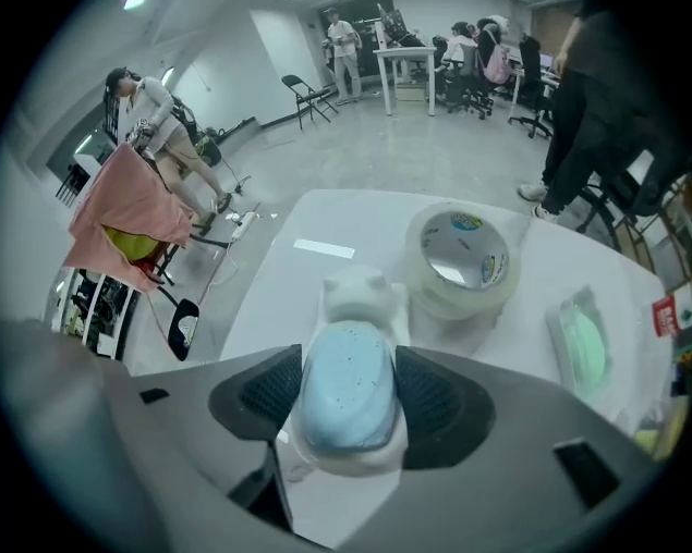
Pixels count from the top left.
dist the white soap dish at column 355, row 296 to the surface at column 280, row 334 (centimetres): 12.1
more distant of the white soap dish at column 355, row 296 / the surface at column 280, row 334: surface at column 280, row 334
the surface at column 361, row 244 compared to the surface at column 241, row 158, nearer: surface at column 361, row 244
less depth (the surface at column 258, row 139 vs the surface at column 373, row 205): surface at column 373, row 205
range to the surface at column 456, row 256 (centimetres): 17.1
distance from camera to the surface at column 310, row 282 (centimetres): 20.5
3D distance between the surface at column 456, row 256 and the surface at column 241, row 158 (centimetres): 314.6
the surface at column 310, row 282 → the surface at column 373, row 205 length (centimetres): 14.6
